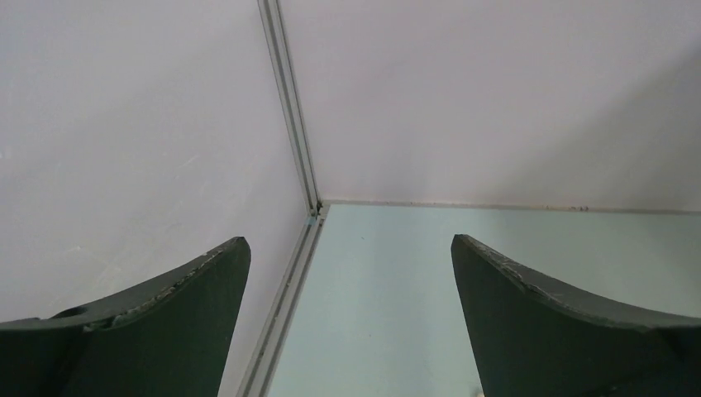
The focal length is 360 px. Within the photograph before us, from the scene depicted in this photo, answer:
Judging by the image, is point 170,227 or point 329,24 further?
point 329,24

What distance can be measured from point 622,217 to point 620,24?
39.2 cm

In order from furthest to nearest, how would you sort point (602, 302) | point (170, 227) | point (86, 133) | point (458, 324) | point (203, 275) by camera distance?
point (458, 324) → point (170, 227) → point (86, 133) → point (203, 275) → point (602, 302)

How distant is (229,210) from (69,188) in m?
0.256

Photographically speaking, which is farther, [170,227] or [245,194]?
[245,194]

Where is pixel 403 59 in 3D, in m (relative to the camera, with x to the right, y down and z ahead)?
(0.095, -0.263, 0.667)

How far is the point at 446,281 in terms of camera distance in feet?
2.184

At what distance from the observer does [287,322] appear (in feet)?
2.117

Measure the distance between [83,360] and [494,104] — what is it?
2.418 ft

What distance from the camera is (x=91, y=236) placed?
1.069ft

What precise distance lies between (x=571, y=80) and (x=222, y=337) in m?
0.726

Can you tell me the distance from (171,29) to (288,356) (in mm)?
502

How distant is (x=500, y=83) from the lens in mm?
662

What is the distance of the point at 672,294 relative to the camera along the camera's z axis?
1.966 ft

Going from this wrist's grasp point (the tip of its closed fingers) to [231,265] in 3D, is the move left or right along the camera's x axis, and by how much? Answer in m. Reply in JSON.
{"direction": "left", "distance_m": 0.043}

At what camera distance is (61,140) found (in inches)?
11.69

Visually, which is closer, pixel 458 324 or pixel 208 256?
pixel 208 256

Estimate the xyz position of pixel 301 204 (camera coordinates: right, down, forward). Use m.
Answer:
(-0.125, 0.014, 0.861)

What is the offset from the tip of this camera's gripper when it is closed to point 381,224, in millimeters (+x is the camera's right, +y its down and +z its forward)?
(66, 39, 659)

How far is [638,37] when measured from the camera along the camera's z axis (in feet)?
1.900

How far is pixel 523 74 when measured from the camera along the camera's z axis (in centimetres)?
64.4

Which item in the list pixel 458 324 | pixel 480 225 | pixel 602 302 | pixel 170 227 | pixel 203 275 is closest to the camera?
pixel 602 302

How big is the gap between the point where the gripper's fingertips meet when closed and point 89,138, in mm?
303

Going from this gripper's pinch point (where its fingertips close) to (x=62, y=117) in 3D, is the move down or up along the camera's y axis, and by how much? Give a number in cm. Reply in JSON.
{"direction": "up", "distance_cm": 8.7}

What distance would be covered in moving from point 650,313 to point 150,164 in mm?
435

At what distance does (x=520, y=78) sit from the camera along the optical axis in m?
0.651

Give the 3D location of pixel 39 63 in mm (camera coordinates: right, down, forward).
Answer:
(-247, -107, 277)
